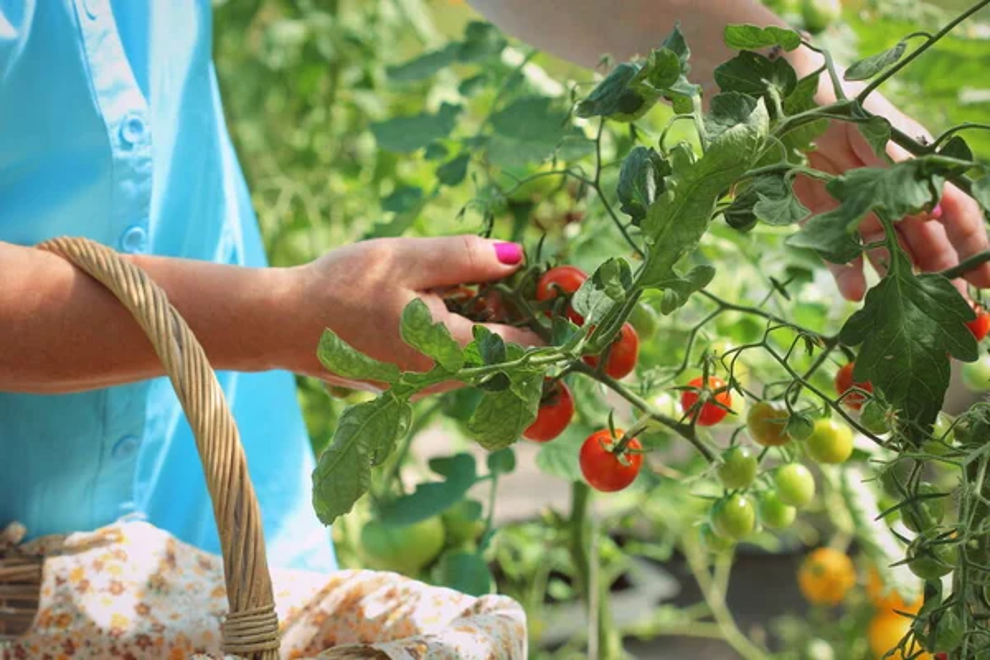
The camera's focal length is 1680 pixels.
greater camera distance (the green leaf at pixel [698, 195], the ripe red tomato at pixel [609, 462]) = The ripe red tomato.
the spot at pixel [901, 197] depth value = 68.9 cm.
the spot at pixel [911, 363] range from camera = 76.4 cm.
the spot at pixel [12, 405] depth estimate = 114.9 cm.
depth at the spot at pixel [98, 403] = 116.8 cm.
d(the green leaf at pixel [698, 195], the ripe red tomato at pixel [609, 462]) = 23.4 cm.
